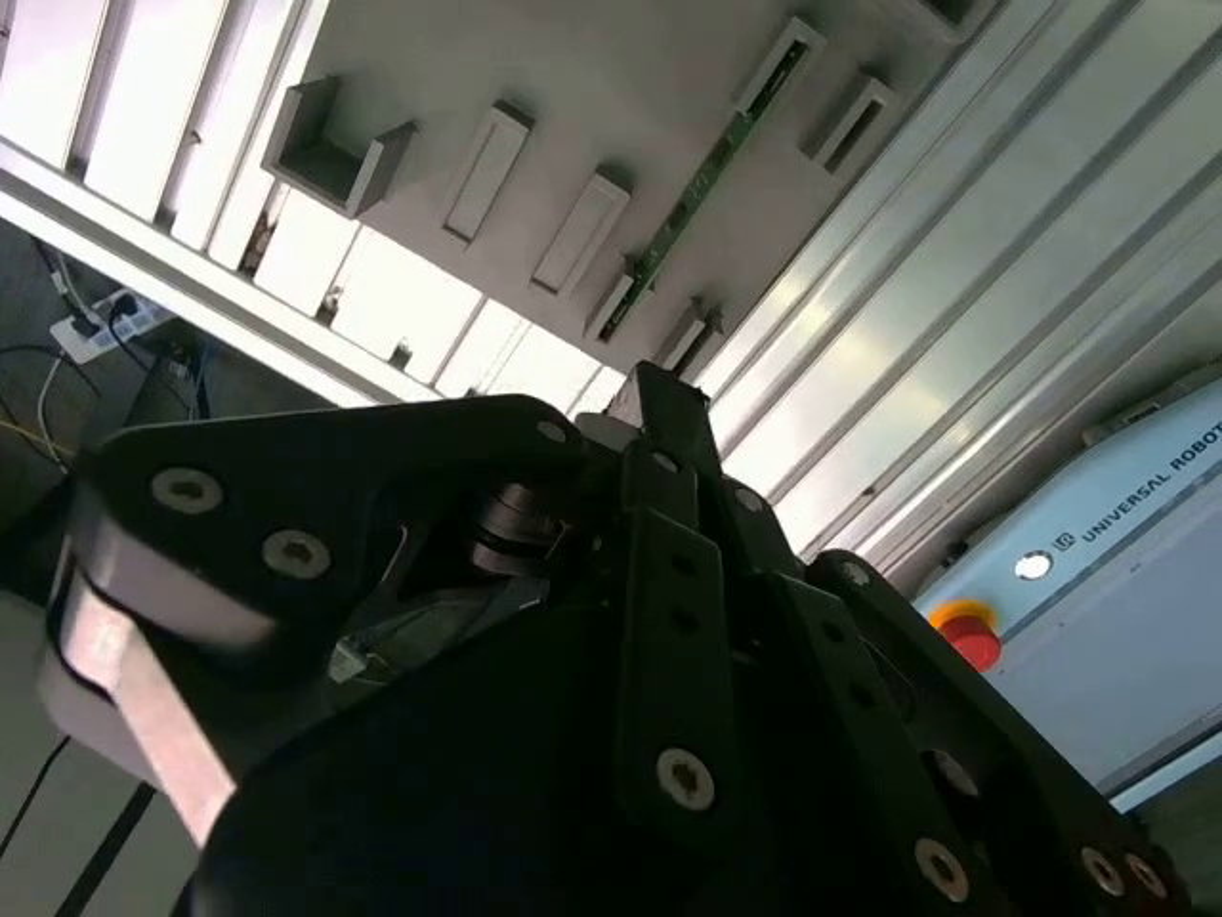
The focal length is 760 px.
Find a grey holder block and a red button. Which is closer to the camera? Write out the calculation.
Grey holder block: at (350, 182), depth ≈ 29.9 cm
Red button: at (986, 644), depth ≈ 36.7 cm
Compare the depths: 29.9 < 36.7
Closer to the camera: grey holder block
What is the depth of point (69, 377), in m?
1.289
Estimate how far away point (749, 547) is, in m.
0.118
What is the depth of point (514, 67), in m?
0.293
